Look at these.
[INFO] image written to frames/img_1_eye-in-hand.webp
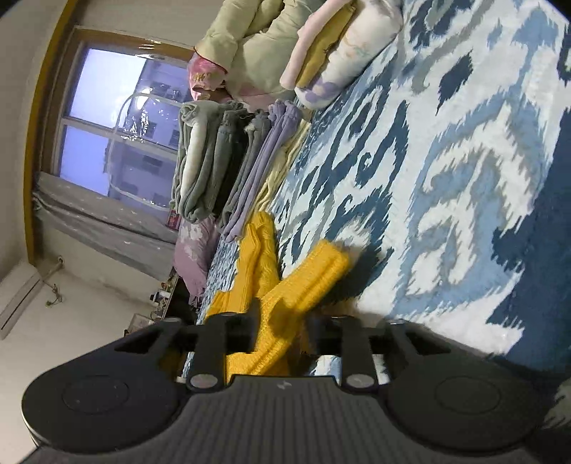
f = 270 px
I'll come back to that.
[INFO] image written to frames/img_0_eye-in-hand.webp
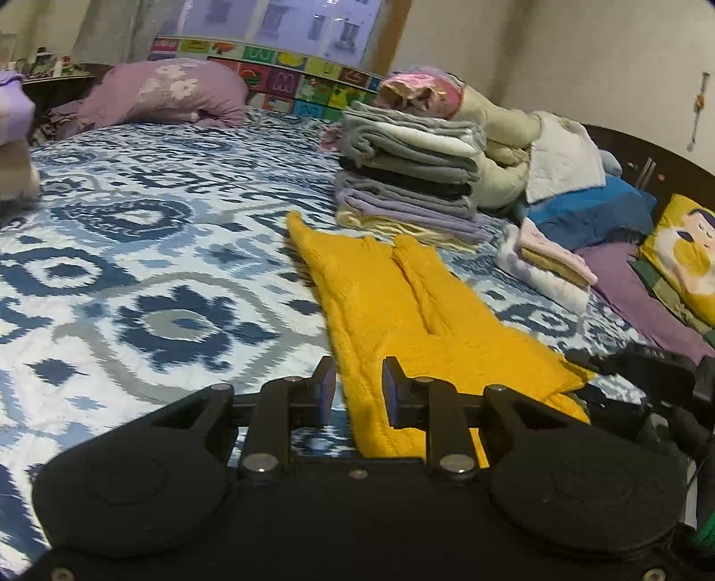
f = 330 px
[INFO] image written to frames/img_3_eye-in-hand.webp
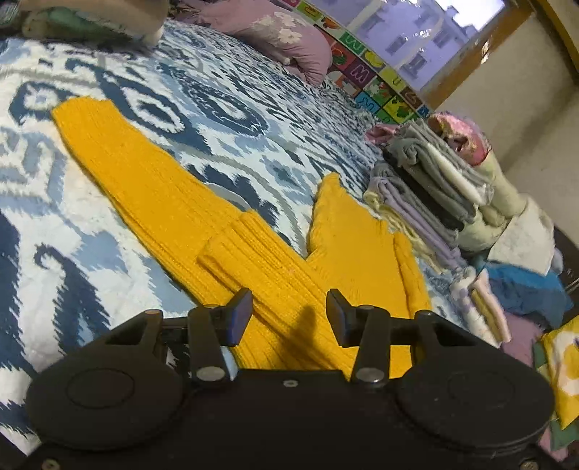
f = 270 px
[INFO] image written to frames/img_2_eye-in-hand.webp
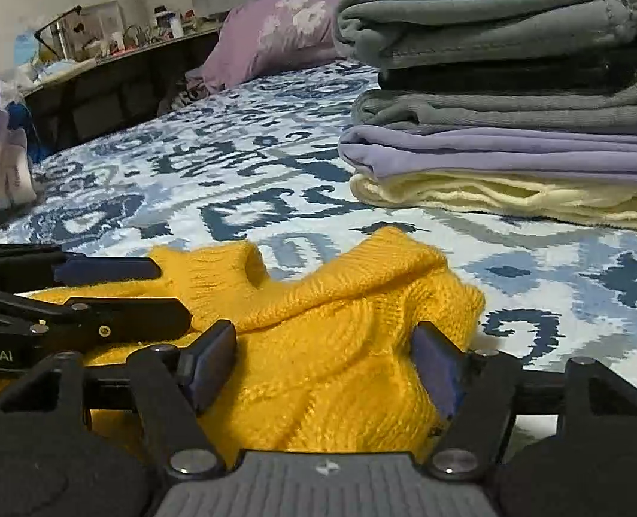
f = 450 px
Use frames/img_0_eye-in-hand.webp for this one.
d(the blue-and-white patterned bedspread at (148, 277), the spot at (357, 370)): 8.1 inches
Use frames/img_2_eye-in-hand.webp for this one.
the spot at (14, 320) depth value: 5.2 inches
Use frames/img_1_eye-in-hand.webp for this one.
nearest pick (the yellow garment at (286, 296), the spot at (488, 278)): the spot at (488, 278)
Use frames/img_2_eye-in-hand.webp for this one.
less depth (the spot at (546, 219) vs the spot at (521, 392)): the spot at (521, 392)
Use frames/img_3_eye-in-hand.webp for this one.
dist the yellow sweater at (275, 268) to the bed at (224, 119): 9.7 inches
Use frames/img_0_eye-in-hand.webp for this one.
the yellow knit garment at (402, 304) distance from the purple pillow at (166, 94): 45.6 inches
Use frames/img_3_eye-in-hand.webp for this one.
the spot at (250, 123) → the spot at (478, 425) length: 16.5 inches
